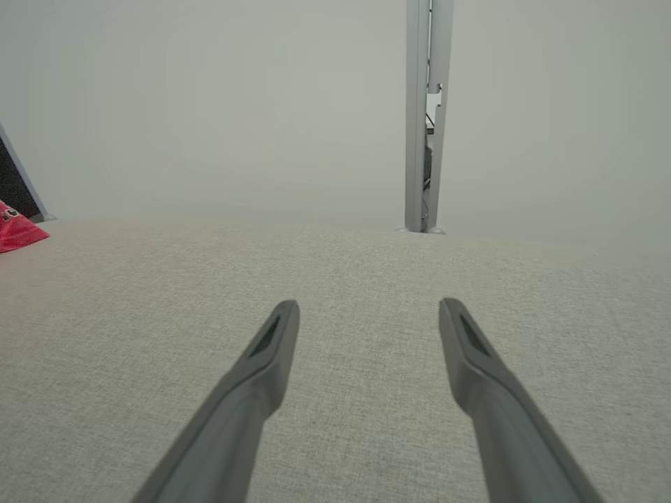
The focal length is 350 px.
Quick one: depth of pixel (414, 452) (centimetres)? 16.6
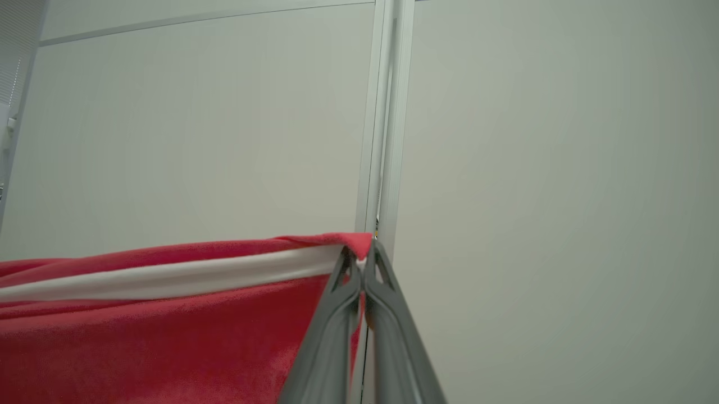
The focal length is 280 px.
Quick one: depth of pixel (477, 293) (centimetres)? 42.5
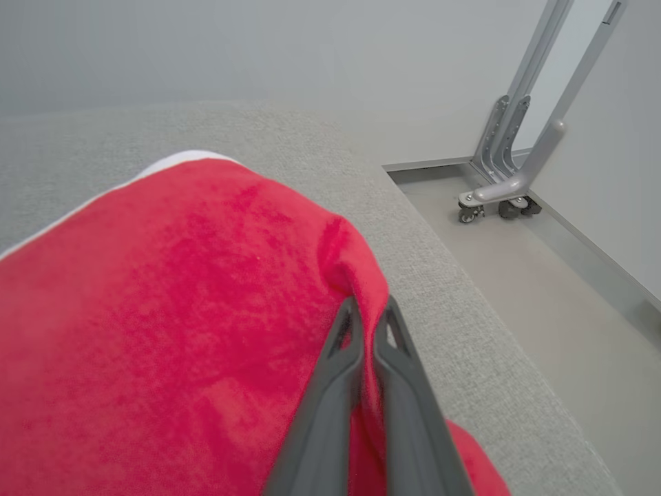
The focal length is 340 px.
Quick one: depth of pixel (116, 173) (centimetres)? 22.9
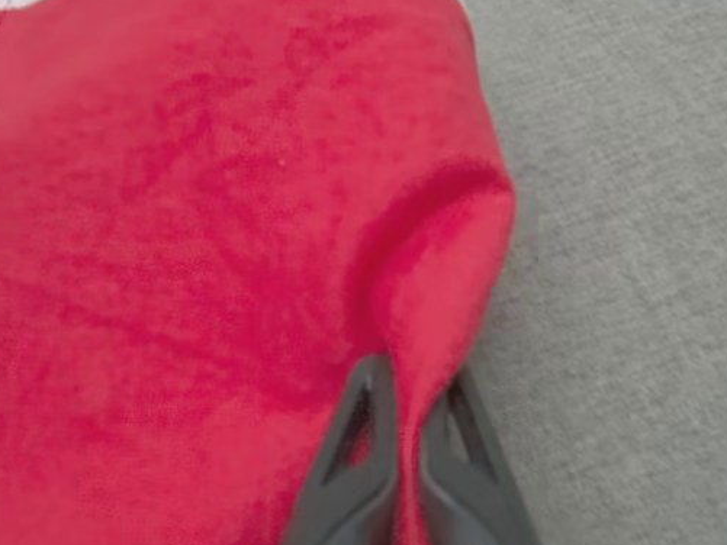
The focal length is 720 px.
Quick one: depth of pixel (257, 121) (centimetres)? 12.2
